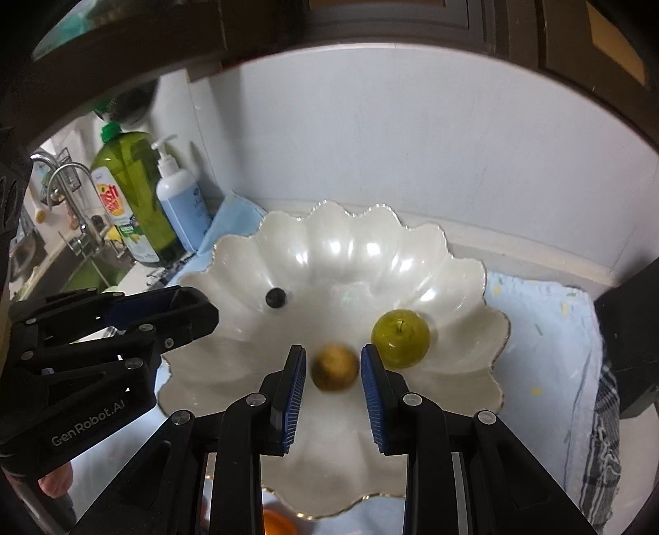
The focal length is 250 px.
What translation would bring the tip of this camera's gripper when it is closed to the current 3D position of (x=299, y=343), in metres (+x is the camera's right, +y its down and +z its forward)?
(-0.033, 0.020, 0.104)

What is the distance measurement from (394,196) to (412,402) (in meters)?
0.24

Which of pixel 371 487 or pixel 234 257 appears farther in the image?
pixel 234 257

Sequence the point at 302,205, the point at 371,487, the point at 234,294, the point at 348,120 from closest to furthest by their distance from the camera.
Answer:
the point at 371,487 → the point at 348,120 → the point at 234,294 → the point at 302,205

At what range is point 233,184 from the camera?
320 millimetres

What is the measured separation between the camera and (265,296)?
268 mm

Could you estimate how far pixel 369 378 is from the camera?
0.10 metres

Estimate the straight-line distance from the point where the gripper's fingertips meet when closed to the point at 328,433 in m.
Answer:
0.09

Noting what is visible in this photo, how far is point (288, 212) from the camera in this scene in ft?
1.06

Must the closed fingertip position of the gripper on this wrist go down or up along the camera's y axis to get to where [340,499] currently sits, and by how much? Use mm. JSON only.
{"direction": "down", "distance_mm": 80}

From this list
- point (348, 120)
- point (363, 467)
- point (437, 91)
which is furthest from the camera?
point (348, 120)

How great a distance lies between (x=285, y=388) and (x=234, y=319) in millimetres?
179

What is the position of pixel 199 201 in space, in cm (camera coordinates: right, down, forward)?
(-18.7, -11.3, 30.6)

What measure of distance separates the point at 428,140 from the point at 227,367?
0.28 m

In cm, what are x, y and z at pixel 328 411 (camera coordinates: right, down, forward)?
(-0.4, 10.3, 18.5)

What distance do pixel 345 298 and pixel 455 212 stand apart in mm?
155

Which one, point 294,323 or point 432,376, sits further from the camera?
point 294,323

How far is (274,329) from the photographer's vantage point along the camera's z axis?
245mm

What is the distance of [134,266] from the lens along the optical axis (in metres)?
0.36

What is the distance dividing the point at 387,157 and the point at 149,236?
0.34 metres

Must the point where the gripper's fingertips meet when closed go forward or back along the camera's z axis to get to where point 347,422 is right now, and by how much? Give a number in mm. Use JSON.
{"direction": "forward", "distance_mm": 47}

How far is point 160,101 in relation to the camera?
0.23 meters

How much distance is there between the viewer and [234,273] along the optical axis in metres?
0.26

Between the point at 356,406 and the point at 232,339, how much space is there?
0.438 feet

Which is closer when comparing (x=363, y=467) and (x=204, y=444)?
(x=204, y=444)

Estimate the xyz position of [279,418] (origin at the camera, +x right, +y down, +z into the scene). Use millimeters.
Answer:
(-17, 44, 72)

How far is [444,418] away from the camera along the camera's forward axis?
0.216 feet
